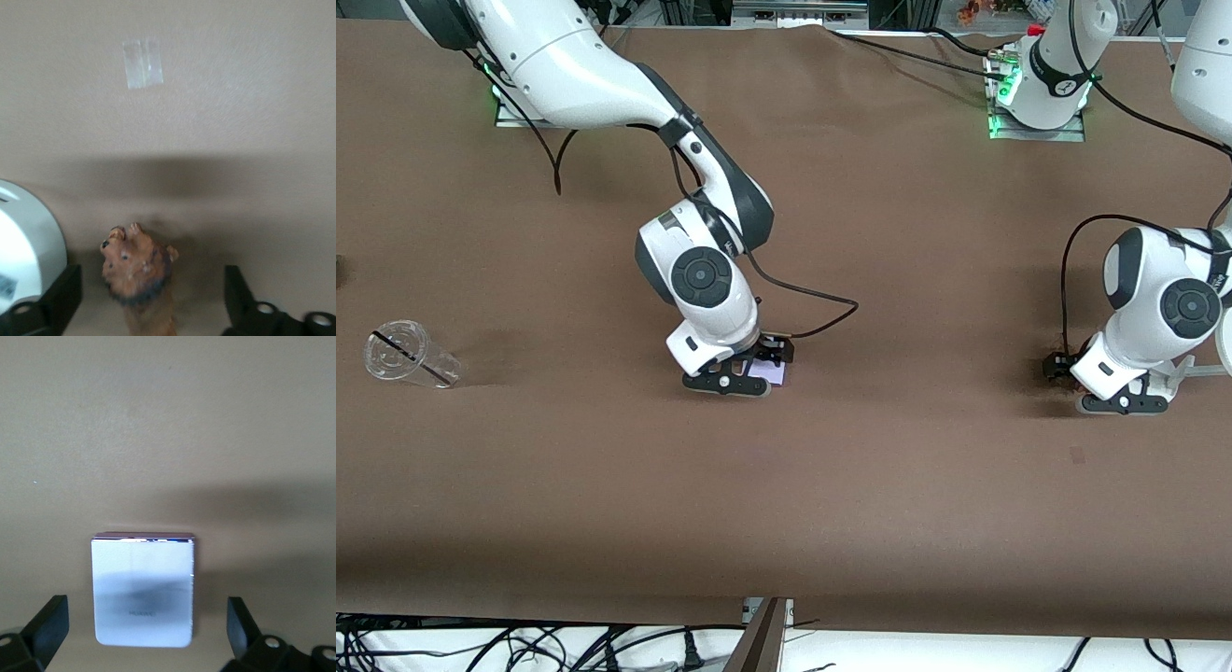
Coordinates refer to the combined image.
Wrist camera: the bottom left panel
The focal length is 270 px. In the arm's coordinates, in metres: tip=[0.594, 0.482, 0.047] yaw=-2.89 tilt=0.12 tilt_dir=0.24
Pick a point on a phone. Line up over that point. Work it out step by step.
Phone: at (142, 591)
Going straight down, the gripper lands at: (158, 582)
Offset right in the image ≈ -0.011 m
Offset up in the image ≈ -0.007 m
Image right, in the arm's axes = (cos(yaw), sin(yaw)) = (cos(-2.89), sin(-2.89)) = (-0.969, -0.249)
Image up, in the arm's axes = (-sin(yaw), cos(yaw)) = (0.249, -0.969)
Move = offset right * image right + offset up * image up = -0.011 * (-0.969, -0.249) + (-0.007) * (0.249, -0.969) = (0.009, 0.010) m
Goal = tip + move = (0.594, 0.482) + (0.009, 0.010) = (0.603, 0.492) m
Length of the move = sqrt(0.009^2 + 0.010^2) = 0.013 m
Lined up before moving (within 0.02 m)? 0.013 < 0.02, so yes
